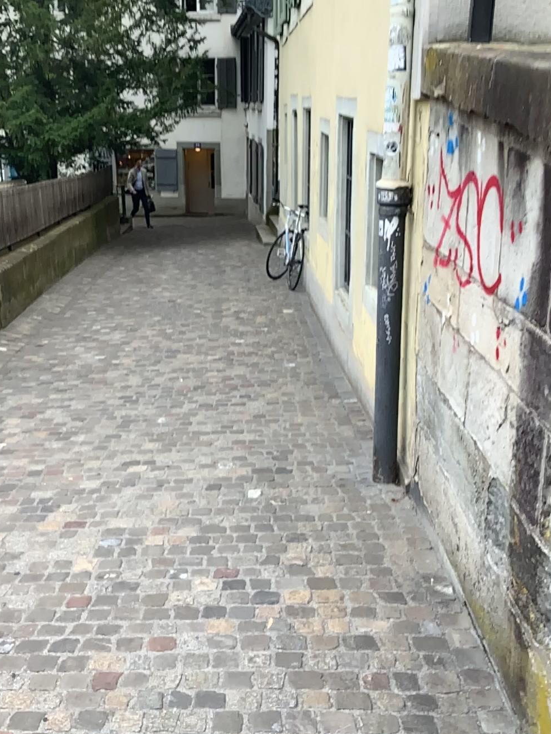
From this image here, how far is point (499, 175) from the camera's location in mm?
2583

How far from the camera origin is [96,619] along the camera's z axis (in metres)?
3.01

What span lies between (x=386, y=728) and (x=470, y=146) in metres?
1.88

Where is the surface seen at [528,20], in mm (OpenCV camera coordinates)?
(968, -1326, 3492)

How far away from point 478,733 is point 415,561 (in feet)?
3.47

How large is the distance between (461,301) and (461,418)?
16.4 inches

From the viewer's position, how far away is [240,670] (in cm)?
269

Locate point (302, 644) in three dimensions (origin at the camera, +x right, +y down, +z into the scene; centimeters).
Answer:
(9, 89, 284)

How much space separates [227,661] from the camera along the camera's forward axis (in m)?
2.74

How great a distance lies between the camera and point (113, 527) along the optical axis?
12.5 feet

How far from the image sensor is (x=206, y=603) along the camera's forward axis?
313cm

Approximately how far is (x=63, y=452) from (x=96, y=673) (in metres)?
2.25

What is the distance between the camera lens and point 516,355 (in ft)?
8.08

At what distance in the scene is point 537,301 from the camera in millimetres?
2276

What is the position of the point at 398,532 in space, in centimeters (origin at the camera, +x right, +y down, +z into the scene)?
(51, 68, 369)

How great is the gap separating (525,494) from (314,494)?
1.81 meters

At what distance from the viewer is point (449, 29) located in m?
3.50
